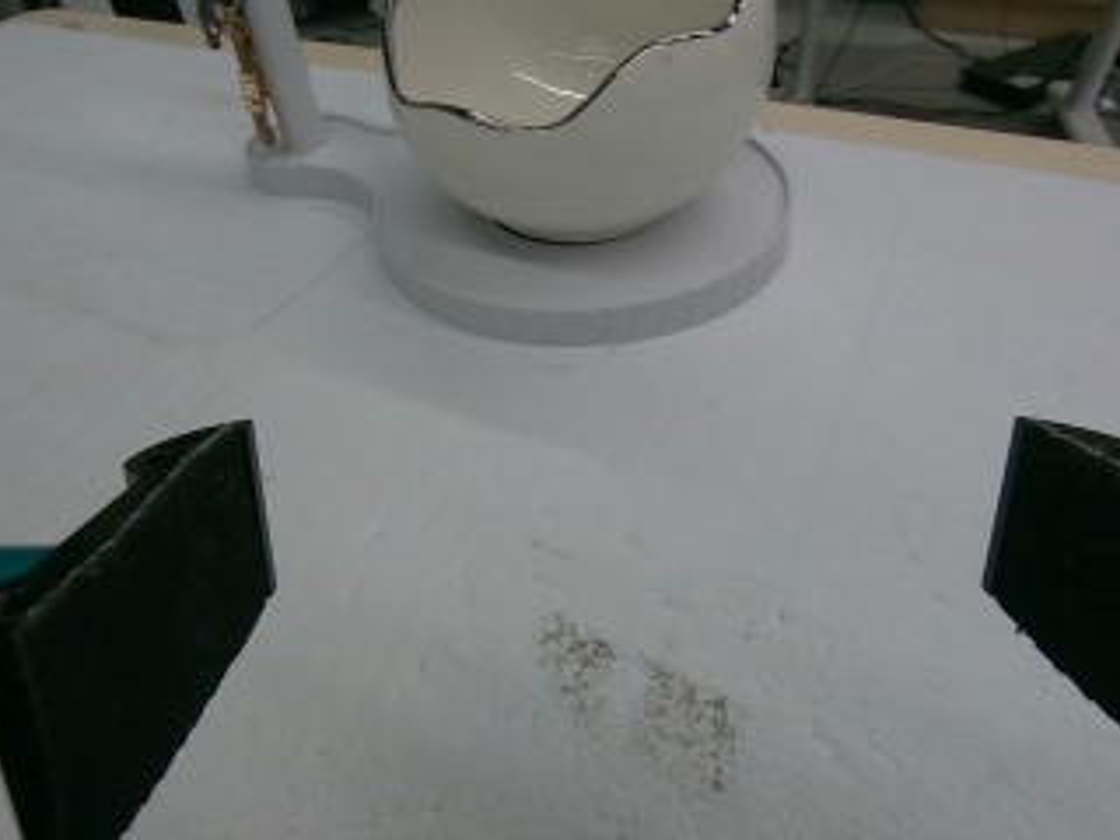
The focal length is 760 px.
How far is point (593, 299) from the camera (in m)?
0.258
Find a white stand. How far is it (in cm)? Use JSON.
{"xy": [516, 288], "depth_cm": 26.5}
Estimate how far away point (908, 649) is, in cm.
17.6
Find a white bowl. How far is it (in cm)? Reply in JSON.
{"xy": [631, 64], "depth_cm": 21.2}
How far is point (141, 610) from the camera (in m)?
0.066
